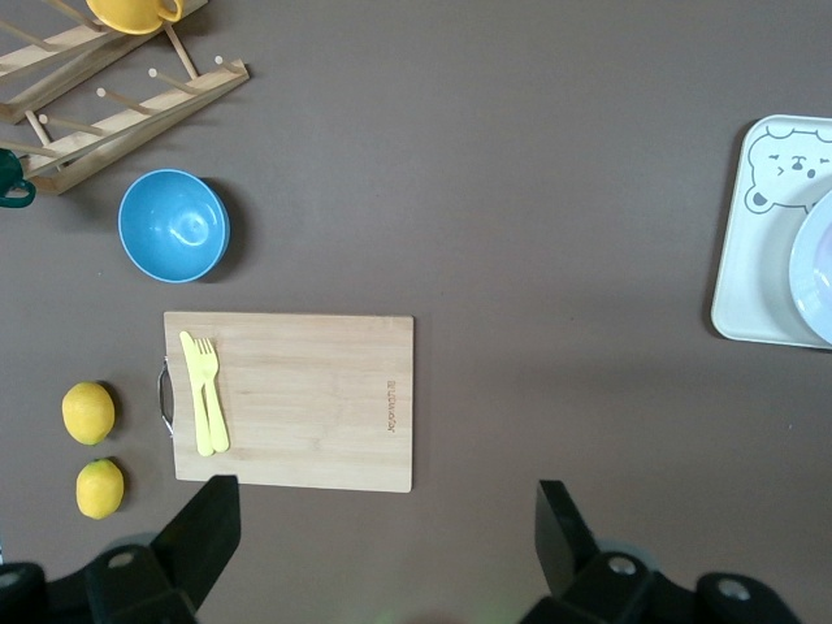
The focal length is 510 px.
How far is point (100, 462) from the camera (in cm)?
69.6
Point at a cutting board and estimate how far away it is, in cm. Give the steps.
Position in the image: (313, 386)
Edge pixels: (173, 398), (411, 404)
Size in pixels = sqrt((411 - 173)^2 + (404 - 398)^2) = 238 px
Real size: about 32.4 cm
Depth = focal length * real size / size in pixels = 510 * 32.4 / 238 = 69.4 cm
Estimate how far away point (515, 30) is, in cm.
59.0
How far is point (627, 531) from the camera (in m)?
0.676
